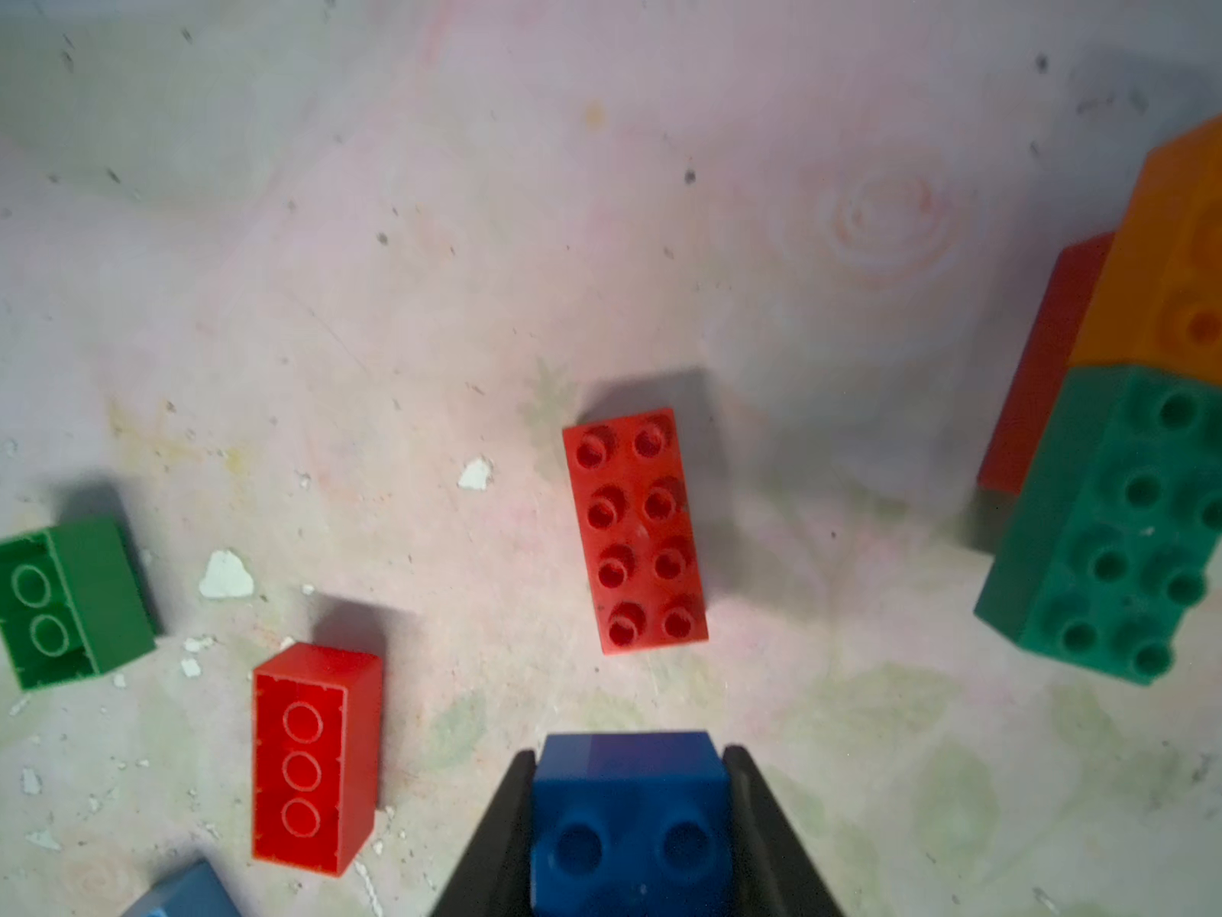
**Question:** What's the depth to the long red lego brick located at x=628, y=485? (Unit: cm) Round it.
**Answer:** approximately 15 centimeters

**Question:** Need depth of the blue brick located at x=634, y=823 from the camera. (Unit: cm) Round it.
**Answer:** approximately 8 centimeters

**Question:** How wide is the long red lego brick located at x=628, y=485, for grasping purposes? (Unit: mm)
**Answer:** approximately 32 millimeters

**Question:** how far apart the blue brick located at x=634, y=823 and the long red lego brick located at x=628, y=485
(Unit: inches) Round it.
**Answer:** approximately 3 inches

